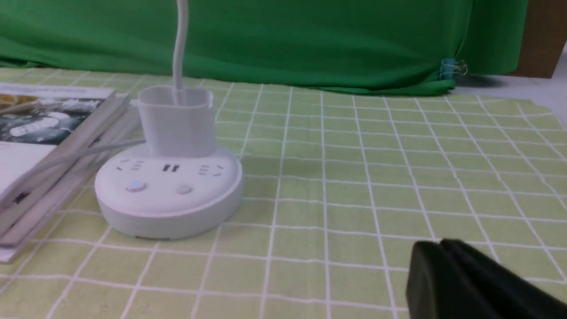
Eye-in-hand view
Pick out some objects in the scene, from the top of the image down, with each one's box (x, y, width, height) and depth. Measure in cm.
1. green cloth: [0, 0, 527, 95]; 64.0 cm
2. white desk lamp: [95, 0, 148, 239]; 36.6 cm
3. brown box: [510, 0, 57, 78]; 70.3 cm
4. green cloth: [0, 68, 567, 251]; 42.7 cm

